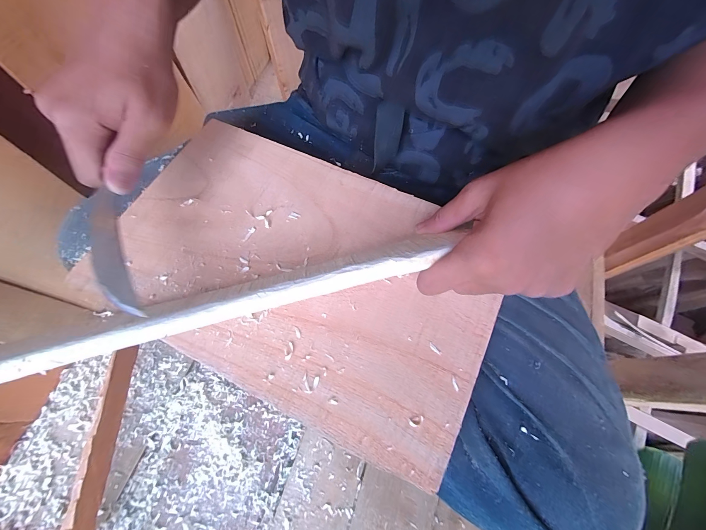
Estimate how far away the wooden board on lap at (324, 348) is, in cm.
24.8
